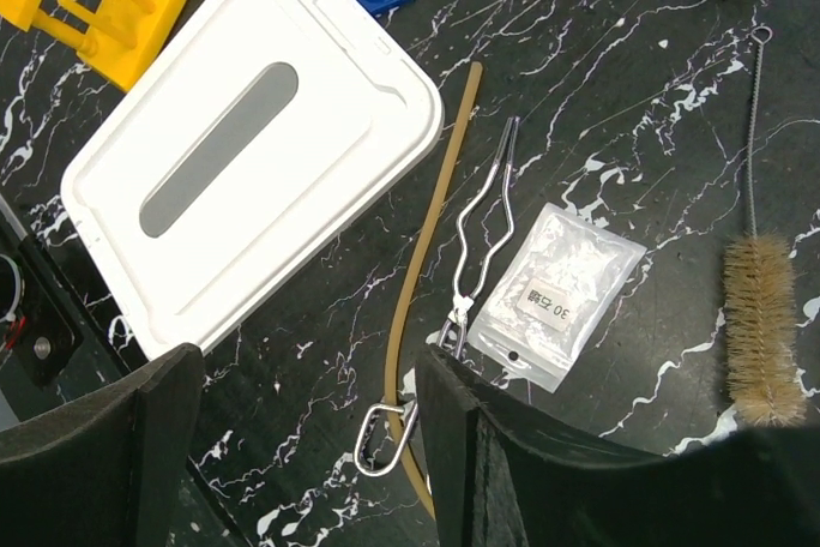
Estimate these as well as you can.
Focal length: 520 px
Prompt: If the white lid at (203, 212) were slid straight toward the white packet at (573, 263), would it move left or right across the image?
Response: right

Prompt: For someone standing opposite the camera and facing it, is the white lid to their left or right of the white packet at (573, 263)?
Response: right

